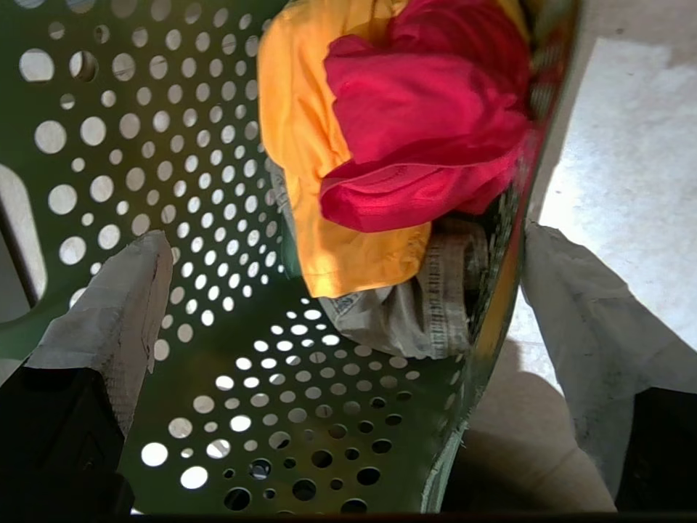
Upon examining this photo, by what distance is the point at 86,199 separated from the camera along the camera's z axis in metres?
0.305

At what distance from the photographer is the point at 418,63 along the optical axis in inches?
10.68

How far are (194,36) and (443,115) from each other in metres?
0.202

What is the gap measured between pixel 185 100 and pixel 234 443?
0.892ft

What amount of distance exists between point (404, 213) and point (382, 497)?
0.200m

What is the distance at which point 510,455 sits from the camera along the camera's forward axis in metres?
0.543

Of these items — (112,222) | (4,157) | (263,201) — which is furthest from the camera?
(263,201)

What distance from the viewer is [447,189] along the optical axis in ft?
0.972

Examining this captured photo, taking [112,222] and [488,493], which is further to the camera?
[488,493]

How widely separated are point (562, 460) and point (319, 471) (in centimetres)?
30.7

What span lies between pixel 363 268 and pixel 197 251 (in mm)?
147

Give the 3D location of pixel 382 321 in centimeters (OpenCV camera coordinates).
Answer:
(3.1, 5.5, 43.2)

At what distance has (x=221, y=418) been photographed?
0.378 meters

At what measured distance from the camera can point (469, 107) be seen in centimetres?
27.4

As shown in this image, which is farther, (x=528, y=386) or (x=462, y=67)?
(x=528, y=386)

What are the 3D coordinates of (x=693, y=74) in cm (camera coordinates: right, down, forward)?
(24.8, -13.5, 35.9)

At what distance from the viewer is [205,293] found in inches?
16.46

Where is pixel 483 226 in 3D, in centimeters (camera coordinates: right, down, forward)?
(11.0, -2.9, 39.6)

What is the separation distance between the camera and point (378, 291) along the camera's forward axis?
0.418 m

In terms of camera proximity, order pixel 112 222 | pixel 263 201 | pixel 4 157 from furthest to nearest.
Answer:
pixel 263 201, pixel 112 222, pixel 4 157

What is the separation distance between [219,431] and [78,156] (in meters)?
0.232

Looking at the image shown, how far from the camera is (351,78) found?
28.0cm

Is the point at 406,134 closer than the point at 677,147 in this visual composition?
Yes
